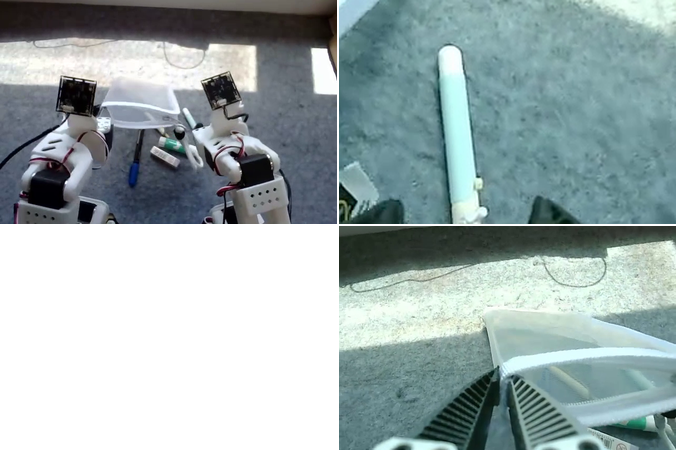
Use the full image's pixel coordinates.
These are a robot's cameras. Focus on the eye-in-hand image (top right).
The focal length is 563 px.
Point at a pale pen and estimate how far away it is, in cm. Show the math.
Pixel: (461, 171)
Edge pixels: (450, 217), (488, 213)
Span in the image = sqrt((488 - 450)**2 + (217 - 213)**2) = 38 px
Actual span ~ 1.6 cm
Depth = focal length * actual span / span in the image = 563 * 1.6 / 38 = 23.7 cm
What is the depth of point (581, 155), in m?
0.258
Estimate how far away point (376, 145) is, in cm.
25.4
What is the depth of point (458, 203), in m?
0.240
